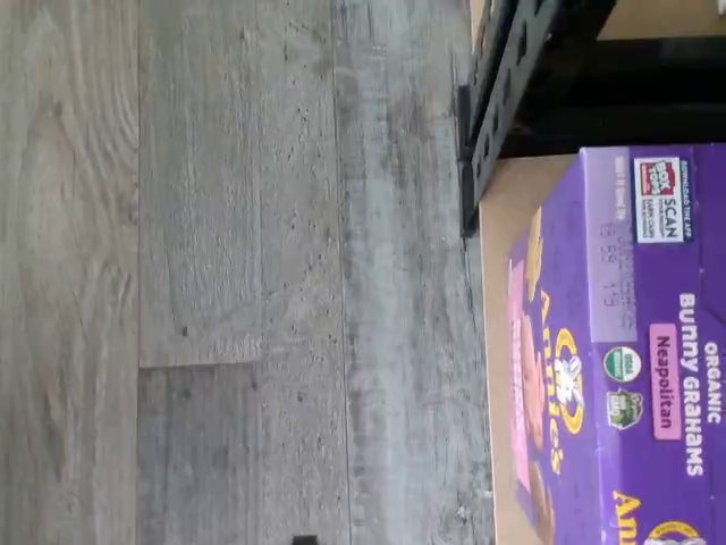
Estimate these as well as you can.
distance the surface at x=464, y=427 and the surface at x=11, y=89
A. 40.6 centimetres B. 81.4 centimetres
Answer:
A
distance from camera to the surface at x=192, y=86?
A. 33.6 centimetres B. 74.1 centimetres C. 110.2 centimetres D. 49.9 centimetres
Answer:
D
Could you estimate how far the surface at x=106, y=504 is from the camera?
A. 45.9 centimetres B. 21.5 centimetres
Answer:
A
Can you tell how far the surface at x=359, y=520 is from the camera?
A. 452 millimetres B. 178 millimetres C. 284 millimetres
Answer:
A
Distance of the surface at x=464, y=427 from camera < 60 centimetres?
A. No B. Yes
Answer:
B
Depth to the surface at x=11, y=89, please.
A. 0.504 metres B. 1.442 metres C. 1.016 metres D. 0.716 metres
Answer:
A
